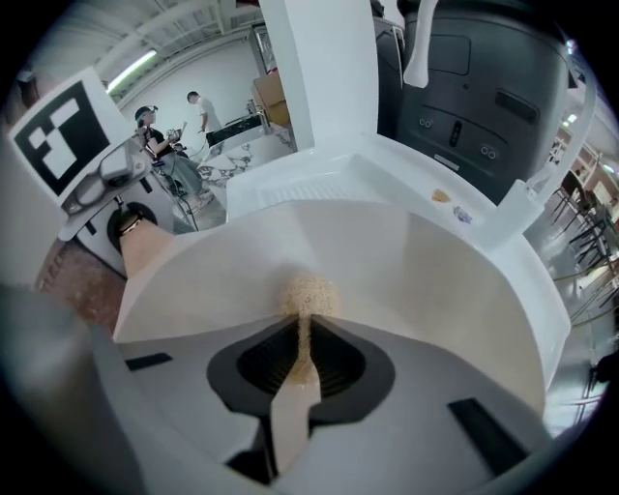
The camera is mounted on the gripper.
Q: From the camera's viewpoint, is the surface at (x=295, y=148) closer in than the surface at (x=321, y=130)? (yes/no)
A: no
Q: Tell me how far into the scene the surface at (x=221, y=176) sits, measured from the camera.
A: 61.1 centimeters
Q: What's the depth to the surface at (x=395, y=124)?
A: 44.8 centimeters
Q: What's the camera-distance offset of the surface at (x=250, y=123) beyond the surface at (x=394, y=130)?
A: 56.5 centimeters
Q: How far is the surface at (x=356, y=199) from where the picture was taken?
A: 31.9 centimeters
Q: What's the 3D distance the surface at (x=250, y=123) to the surface at (x=394, y=130)?
A: 120.5 centimeters
